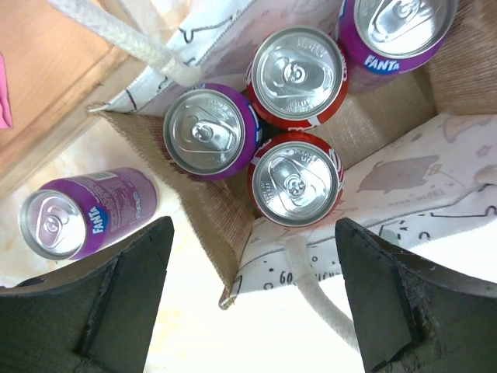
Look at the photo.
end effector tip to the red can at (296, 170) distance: 5.5 centimetres
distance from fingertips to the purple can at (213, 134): 7.2 centimetres
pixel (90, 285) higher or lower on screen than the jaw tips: lower
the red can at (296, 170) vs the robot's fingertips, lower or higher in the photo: higher
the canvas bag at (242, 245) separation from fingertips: 7.3 centimetres
